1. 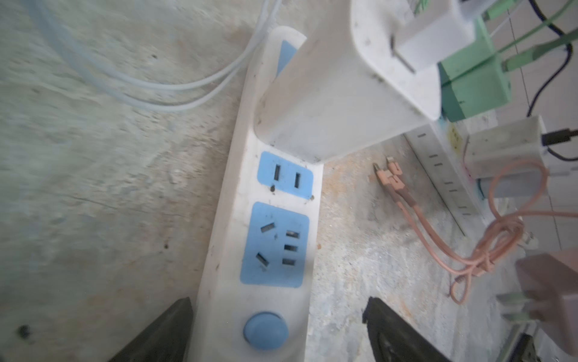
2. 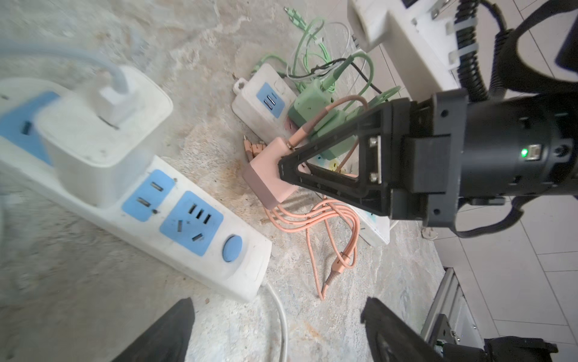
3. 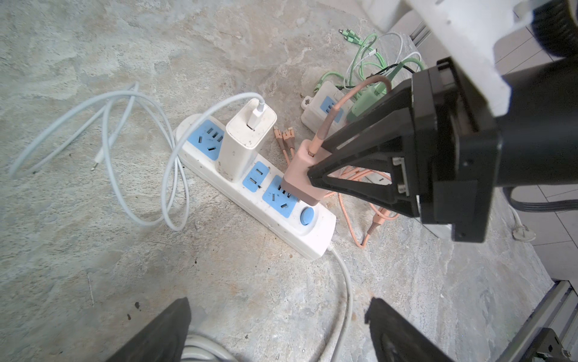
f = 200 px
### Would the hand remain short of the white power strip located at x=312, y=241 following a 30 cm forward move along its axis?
no

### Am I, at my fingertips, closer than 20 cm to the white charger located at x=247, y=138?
yes

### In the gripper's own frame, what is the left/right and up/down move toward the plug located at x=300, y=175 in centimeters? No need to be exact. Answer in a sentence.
Slide 2 cm to the right and 2 cm up.

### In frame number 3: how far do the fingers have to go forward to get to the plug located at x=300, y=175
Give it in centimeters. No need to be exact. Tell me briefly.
The plug located at x=300, y=175: 10 cm.

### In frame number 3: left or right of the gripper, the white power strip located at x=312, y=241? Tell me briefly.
Right, I think.

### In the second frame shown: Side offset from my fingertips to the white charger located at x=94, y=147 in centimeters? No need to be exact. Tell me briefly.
About 7 cm to the left.

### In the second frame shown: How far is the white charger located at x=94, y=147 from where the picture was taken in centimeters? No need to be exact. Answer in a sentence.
I'd say 8 cm.

